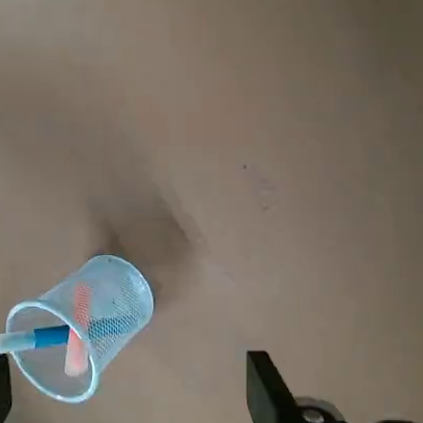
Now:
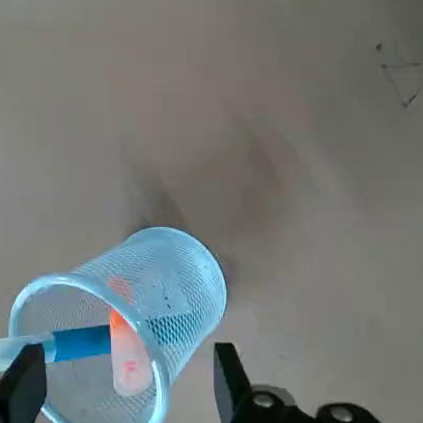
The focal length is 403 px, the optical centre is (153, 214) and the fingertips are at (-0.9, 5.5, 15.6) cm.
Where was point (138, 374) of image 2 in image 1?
[79, 364]
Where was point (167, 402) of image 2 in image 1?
[98, 380]
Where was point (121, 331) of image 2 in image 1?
[73, 337]
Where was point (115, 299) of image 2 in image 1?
[71, 317]
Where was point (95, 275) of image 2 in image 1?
[59, 300]
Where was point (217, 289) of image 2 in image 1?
[147, 302]
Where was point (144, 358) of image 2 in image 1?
[84, 355]
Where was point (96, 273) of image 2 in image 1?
[60, 298]
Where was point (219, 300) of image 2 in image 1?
[148, 308]
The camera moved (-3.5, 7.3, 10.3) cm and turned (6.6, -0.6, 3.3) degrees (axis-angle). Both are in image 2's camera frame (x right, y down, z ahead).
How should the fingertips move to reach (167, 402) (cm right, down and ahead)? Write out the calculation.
In image 1: (98, 380)
Lens distortion: small
Corrected for the turn = (98, 380) rotated by (-6.6, 0.6, -3.3) degrees = (111, 440)
Parallax in x = 111 - 167 = -56 px
Pixels from centre = 111 - 153 = -42 px
Depth = (focal length × move right - pixels from centre × move ahead) / parallax = (403 × (-3.5) - (-42) × 10.3) / (-56) = (-1410.5 - (-432.6)) / (-56) = -977.9 / (-56) = 17.5 cm
Right of the camera = (x - centre x) × depth / focal length = (167 - 153) × 17.5 / 403 = 0.6 cm
Down from the camera = (y - centre y) × depth / focal length = (402 - 214) × 17.5 / 403 = 8.2 cm
Offset = (right, down, depth) - fingertips = (0.6, 8.2, 17.5) - (-0.9, 5.5, 15.6) = (1.5, 2.7, 1.9) cm
Between the fingers? no
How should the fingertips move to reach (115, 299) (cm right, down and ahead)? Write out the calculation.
In image 1: (71, 317)
Lens distortion: small
Corrected for the turn = (71, 317) rotated by (-6.6, 0.6, -3.3) degrees = (80, 373)
Parallax in y = 373 - 299 = 74 px
Pixels from centre = 373 - 214 = 159 px
Depth = (focal length × move down - pixels from centre × move ahead) / parallax = (403 × 7.3 - 159 × 10.3) / 74 = (2941.9 - 1637.7) / 74 = 1304.2 / 74 = 17.6 cm
Right of the camera = (x - centre x) × depth / focal length = (115 - 153) × 17.6 / 403 = -1.7 cm
Down from the camera = (y - centre y) × depth / focal length = (299 - 214) × 17.6 / 403 = 3.7 cm
Offset = (right, down, depth) - fingertips = (-1.7, 3.7, 17.6) - (-0.9, 5.5, 15.6) = (-0.8, -1.8, 2.0) cm
Between the fingers? no
